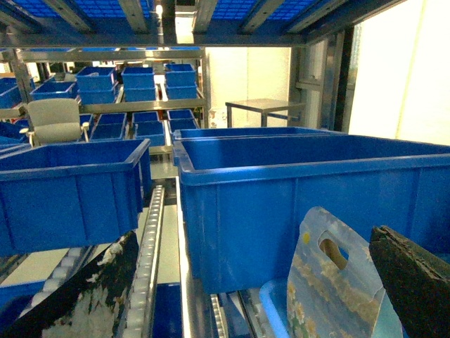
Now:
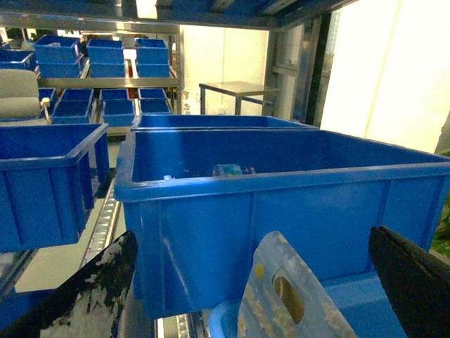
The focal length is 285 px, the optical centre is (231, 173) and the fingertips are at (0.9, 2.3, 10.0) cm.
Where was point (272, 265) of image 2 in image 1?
[318, 231]
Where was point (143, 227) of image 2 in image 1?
[204, 207]
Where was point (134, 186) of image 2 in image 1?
[197, 172]
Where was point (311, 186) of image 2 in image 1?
[346, 173]
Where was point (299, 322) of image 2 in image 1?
[344, 268]
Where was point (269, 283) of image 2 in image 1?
[316, 245]
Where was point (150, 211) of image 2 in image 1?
[210, 194]
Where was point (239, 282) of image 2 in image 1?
[282, 263]
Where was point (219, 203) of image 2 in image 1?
[267, 188]
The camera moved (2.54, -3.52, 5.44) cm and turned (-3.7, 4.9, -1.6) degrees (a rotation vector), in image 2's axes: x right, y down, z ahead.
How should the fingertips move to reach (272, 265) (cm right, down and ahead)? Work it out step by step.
In image 1: (318, 231)
Lens distortion: small
Corrected for the turn = (318, 231) rotated by (3.7, -4.9, 1.6) degrees = (290, 213)
Shift in y = 213 - 265 = -52 px
Pixels from centre = 213 - 173 = 40 px
Depth = (focal length * move down - pixels from centre * move ahead) / shift = (285 * (-3.52) - 40 * 5.44) / (-52) = (-1003.2 - 217.6) / (-52) = -1220.8 / (-52) = 23.5 cm
Right of the camera = (x - centre x) * depth / focal length = (272 - 231) * 23.5 / 285 = 3.4 cm
Down from the camera = (y - centre y) * depth / focal length = (265 - 173) * 23.5 / 285 = 7.6 cm
From the fingertips = (right, down, depth) - fingertips = (3.4, 7.6, 23.5) - (0.9, 2.3, 10.0) = (2.5, 5.3, 13.5) cm
If I closed now, would that point be between the fingertips? no
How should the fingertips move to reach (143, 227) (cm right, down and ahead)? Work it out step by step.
In image 1: (204, 207)
Lens distortion: small
Corrected for the turn = (204, 207) rotated by (3.7, -4.9, 1.6) degrees = (179, 188)
Shift in y = 188 - 227 = -39 px
Pixels from centre = 188 - 173 = 15 px
Depth = (focal length * move down - pixels from centre * move ahead) / shift = (285 * (-3.52) - 15 * 5.44) / (-39) = (-1003.2 - 81.6) / (-39) = -1084.8 / (-39) = 27.8 cm
Right of the camera = (x - centre x) * depth / focal length = (143 - 231) * 27.8 / 285 = -8.6 cm
Down from the camera = (y - centre y) * depth / focal length = (227 - 173) * 27.8 / 285 = 5.3 cm
From the fingertips = (right, down, depth) - fingertips = (-8.6, 5.3, 27.8) - (0.9, 2.3, 10.0) = (-9.5, 3.0, 17.8) cm
If I closed now, would that point be between the fingertips? no
